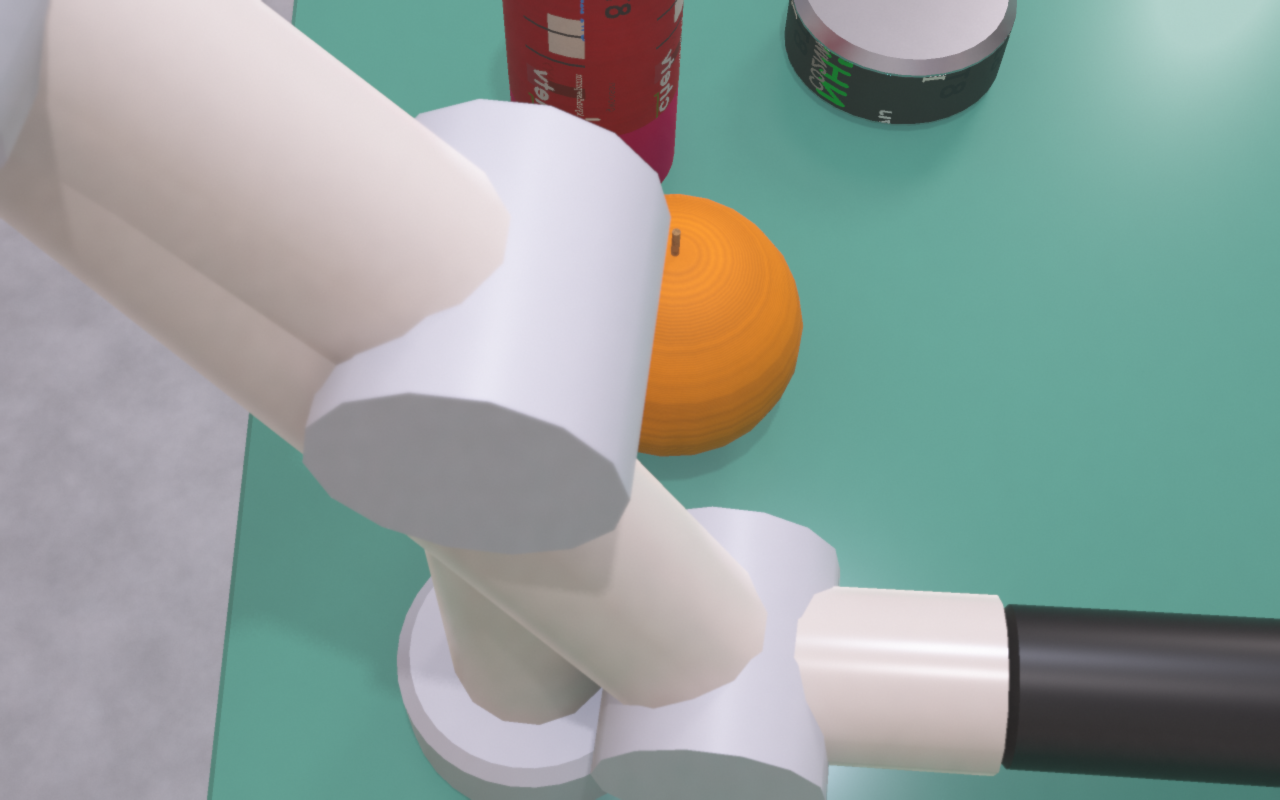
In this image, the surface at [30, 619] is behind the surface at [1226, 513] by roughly 27 inches.
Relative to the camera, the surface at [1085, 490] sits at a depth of 19 inches.
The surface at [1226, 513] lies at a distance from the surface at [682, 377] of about 7 inches.
